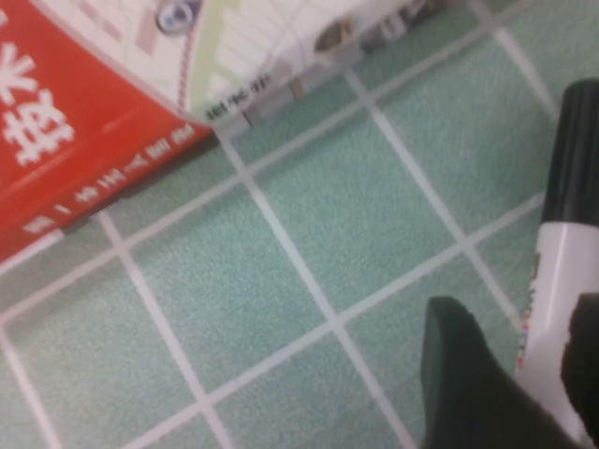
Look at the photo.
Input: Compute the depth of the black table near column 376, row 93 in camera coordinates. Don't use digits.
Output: no black table in view
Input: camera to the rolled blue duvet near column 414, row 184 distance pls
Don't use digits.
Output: not in view
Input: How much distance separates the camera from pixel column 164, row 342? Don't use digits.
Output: fifteen centimetres
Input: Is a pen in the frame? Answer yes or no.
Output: yes
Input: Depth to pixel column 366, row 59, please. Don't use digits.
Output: seventeen centimetres
